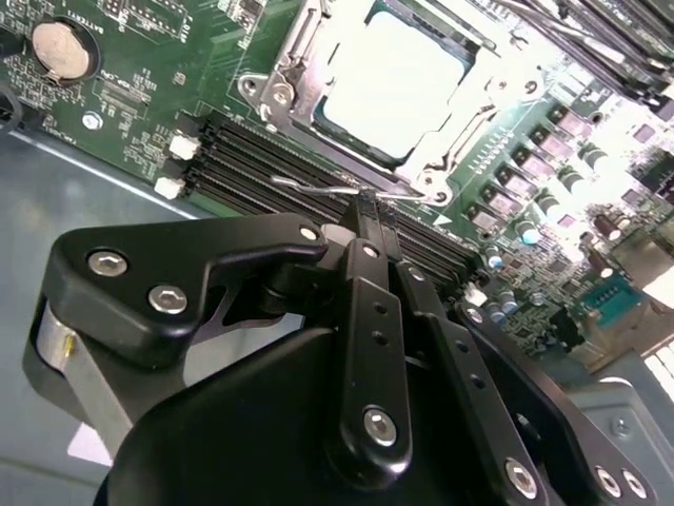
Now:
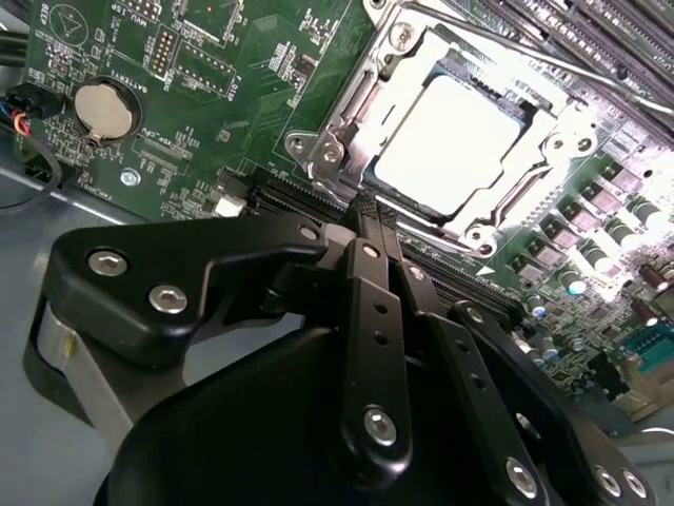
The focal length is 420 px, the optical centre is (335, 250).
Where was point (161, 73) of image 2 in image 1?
[115, 13]
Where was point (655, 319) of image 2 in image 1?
[610, 271]
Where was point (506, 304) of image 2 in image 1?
[463, 254]
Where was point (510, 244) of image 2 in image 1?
[464, 192]
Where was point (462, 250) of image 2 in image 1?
[417, 197]
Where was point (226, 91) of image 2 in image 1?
[179, 31]
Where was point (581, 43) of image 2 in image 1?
out of view
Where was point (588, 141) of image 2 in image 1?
[534, 84]
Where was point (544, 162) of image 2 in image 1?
[492, 105]
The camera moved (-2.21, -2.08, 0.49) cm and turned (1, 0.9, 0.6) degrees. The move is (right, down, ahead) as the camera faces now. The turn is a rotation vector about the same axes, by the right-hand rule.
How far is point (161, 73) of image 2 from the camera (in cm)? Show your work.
In image 1: (115, 13)
Lens distortion: small
Corrected for the turn = (115, 13) rotated by (-1, -0.9, -0.6) degrees = (106, 23)
Shift in x = 106 - 161 = -55 px
Pixels from centre = 106 - 335 = -229 px
Depth = (focal length × move right - pixels from centre × move ahead) / shift = (420 × (-2.21) - (-229) × 0.49) / (-55) = (-928.2 - (-112.21)) / (-55) = -815.99 / (-55) = 14.8 cm
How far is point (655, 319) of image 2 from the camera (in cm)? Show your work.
In image 1: (610, 271)
Lens distortion: small
Corrected for the turn = (610, 271) rotated by (-1, -0.9, -0.6) degrees = (601, 275)
Shift in x = 601 - 655 = -54 px
Pixels from centre = 601 - 335 = 266 px
Depth = (focal length × move right - pixels from centre × move ahead) / shift = (420 × (-2.21) - 266 × 0.49) / (-54) = (-928.2 - 130.34) / (-54) = -1058.54 / (-54) = 19.6 cm
